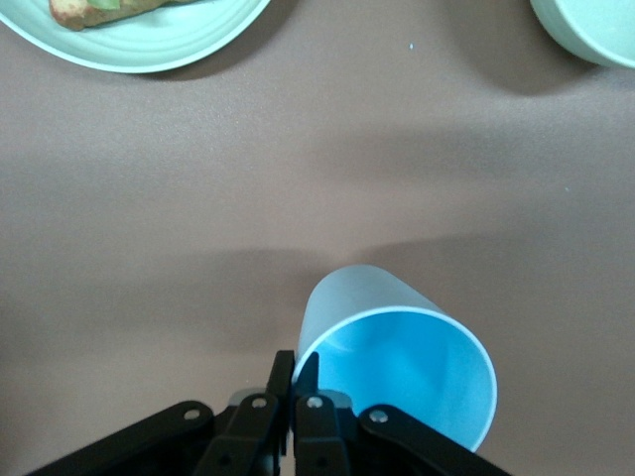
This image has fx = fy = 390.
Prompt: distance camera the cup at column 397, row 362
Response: 20.2 centimeters

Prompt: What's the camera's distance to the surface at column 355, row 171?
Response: 24.6 centimeters

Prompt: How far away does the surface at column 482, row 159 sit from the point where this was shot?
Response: 24.3 centimeters

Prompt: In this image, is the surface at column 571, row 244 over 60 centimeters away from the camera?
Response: no

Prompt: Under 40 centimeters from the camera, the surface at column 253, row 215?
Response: yes

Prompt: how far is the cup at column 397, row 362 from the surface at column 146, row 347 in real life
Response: 18.7 centimeters

